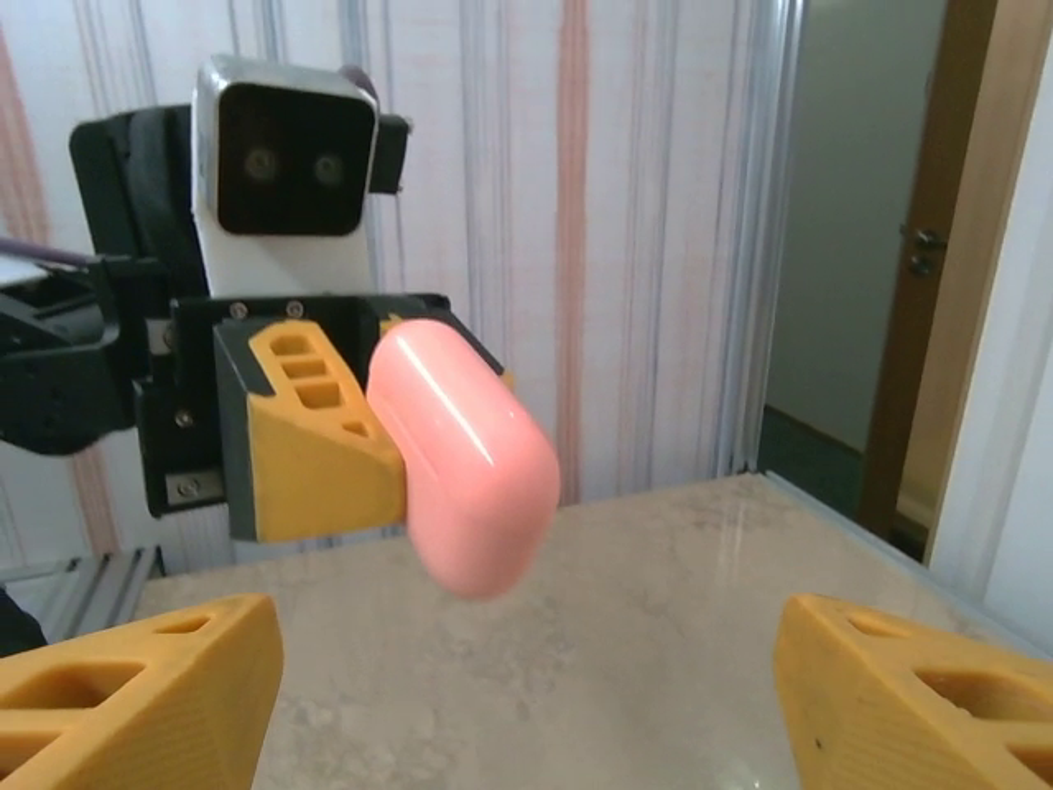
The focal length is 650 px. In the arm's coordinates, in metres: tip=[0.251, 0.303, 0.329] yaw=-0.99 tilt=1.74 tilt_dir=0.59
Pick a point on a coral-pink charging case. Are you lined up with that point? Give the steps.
Coral-pink charging case: pixel (477, 453)
Where the gripper would land if it went straight down: below the image
Offset right in the image ≈ -0.009 m
Offset up in the image ≈ 0.031 m
Image right, in the arm's axes = (cos(yaw), sin(yaw)) = (cos(-0.99), sin(-0.99)) = (0.549, -0.836)
Image up, in the arm's axes = (-sin(yaw), cos(yaw)) = (0.836, 0.549)
Move = offset right * image right + offset up * image up = -0.009 * (0.549, -0.836) + 0.031 * (0.836, 0.549) = (0.021, 0.025) m
New position = tip + move = (0.251, 0.303) + (0.021, 0.025) = (0.272, 0.328) m
Length of the move = sqrt(0.021^2 + 0.025^2) = 0.033 m
Lined up (within 0.02 m)? 0.033 >= 0.02, so no
